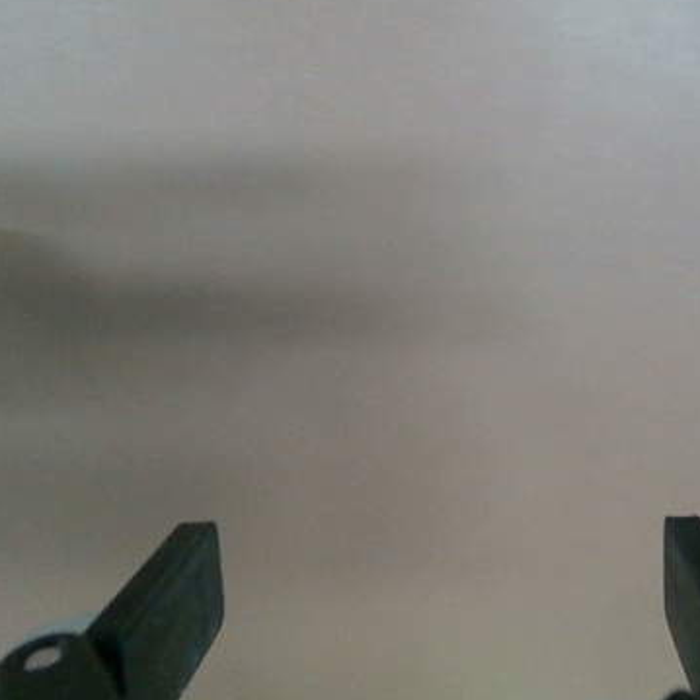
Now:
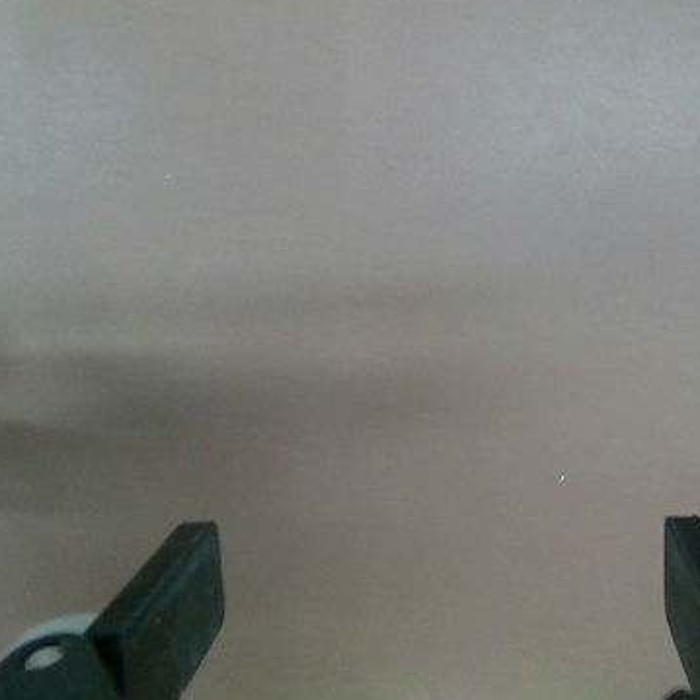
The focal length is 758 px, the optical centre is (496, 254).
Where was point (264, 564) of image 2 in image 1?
[393, 581]
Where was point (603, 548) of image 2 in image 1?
out of view
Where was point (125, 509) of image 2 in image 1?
[223, 508]
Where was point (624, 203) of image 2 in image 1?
out of view
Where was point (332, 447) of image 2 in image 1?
[494, 450]
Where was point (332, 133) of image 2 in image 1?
[542, 44]
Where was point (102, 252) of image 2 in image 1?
[210, 182]
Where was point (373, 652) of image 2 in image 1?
[515, 684]
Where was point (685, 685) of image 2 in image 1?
on the gripper
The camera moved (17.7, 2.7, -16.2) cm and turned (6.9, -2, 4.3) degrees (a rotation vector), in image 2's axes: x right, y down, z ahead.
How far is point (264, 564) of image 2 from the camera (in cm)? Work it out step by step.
Same point in image 1: (393, 581)
Lens distortion: small
Corrected for the turn = (393, 581) rotated by (-6.9, 2, -4.3) degrees = (444, 701)
Disparity in x = 444 - 264 = 180 px
Pixels from centre = 444 - 496 = -52 px
Depth = (focal length * move right - pixels from centre * move ahead) / disparity = (758 * 17.7 - (-52) * (-16.2)) / 180 = (13416.6 - 842.4) / 180 = 12574.2 / 180 = 69.9 cm
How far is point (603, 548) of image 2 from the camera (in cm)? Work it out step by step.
Same point in image 1: out of view, so can't triangulate
Depth: about 68.3 cm
